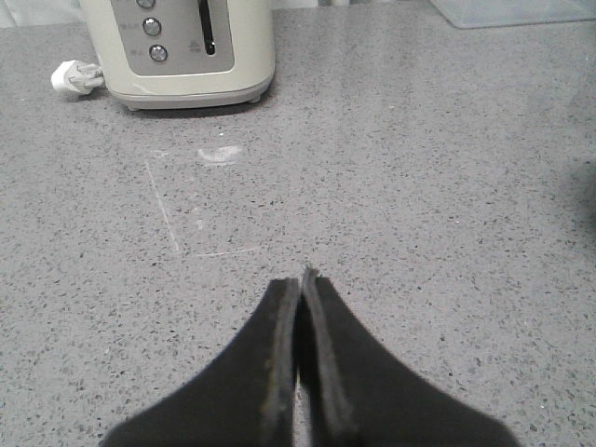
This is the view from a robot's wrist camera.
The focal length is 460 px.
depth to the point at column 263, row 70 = 15.5 inches.
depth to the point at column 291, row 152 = 14.4 inches.
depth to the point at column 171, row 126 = 15.7 inches.
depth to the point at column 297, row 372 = 3.8 inches.
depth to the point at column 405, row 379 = 2.9 inches.
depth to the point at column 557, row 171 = 13.4 inches.
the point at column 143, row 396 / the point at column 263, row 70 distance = 10.7 inches.
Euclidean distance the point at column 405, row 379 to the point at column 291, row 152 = 11.9 inches.
